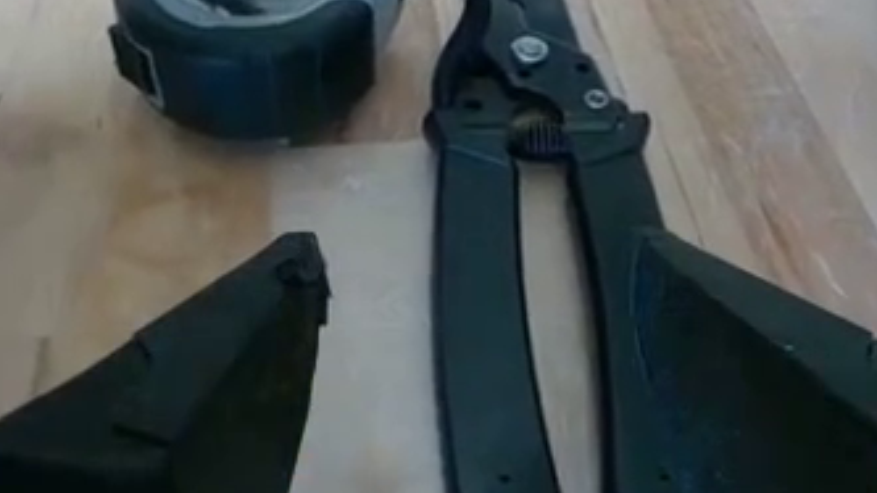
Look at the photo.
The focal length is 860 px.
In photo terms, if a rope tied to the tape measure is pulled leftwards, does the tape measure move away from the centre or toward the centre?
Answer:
away from the centre
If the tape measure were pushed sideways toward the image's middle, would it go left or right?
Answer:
right
